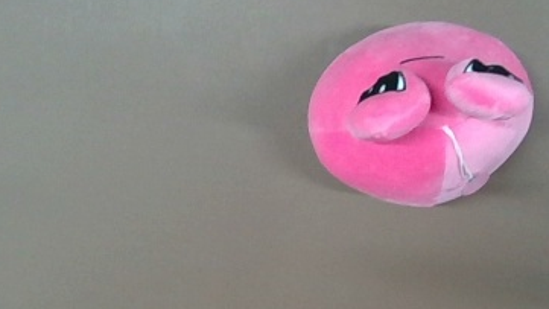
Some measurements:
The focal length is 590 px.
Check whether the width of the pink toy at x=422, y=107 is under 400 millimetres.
Yes
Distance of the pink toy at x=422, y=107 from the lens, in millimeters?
The range from the camera to the pink toy at x=422, y=107 is 400 millimetres.
